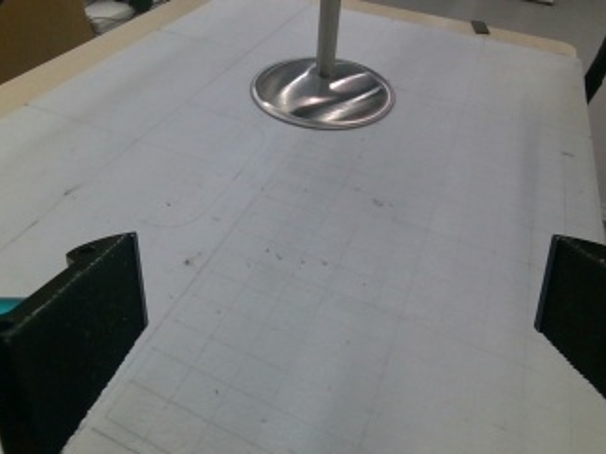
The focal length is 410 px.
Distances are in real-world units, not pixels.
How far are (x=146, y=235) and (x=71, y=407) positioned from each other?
22.5 cm

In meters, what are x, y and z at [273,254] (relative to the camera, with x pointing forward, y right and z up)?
(0.275, -0.020, -0.018)

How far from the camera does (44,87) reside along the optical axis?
0.423 m

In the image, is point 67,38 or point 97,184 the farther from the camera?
point 67,38

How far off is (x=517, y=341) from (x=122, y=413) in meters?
0.219

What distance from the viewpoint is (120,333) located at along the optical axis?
83 millimetres

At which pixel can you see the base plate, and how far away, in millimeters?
[322, 91], 415 millimeters

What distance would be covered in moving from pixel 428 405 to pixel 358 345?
0.154ft

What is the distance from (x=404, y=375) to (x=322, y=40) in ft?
1.013

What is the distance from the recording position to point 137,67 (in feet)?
1.457

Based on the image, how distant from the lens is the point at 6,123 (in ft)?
1.179

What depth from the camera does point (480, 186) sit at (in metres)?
0.335

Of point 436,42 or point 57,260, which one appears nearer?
point 57,260

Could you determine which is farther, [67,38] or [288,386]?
[67,38]

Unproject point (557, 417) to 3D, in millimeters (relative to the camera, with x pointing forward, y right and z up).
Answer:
(211, 131, -98)

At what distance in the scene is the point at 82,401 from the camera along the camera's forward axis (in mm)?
70

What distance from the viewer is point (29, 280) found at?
0.249 meters

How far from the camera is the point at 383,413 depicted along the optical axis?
207mm
